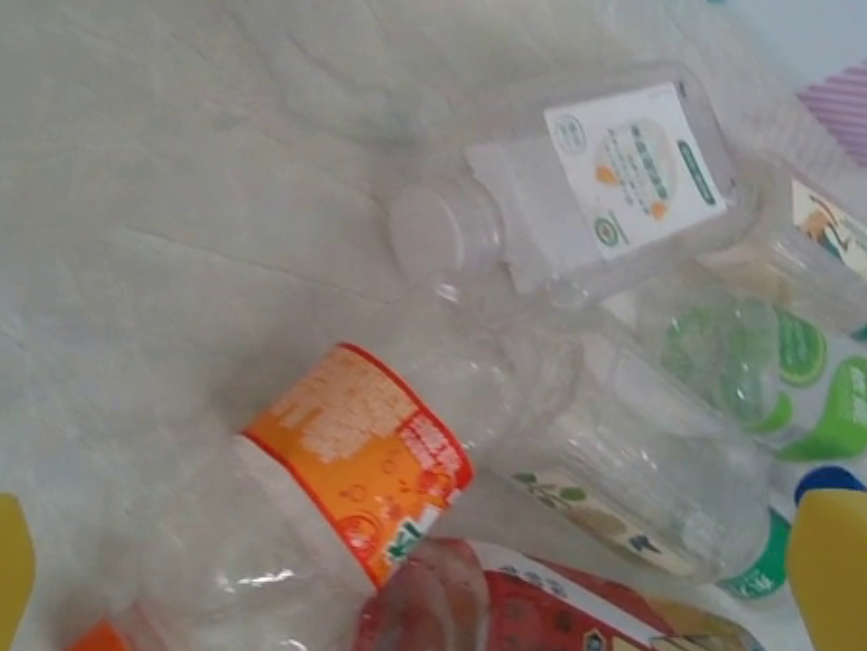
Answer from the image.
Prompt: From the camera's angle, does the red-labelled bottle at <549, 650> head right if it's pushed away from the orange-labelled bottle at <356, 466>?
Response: yes

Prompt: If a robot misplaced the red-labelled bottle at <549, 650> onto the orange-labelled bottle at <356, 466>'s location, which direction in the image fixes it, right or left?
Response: right

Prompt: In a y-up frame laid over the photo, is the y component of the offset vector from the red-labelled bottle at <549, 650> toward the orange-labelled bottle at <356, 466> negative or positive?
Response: positive

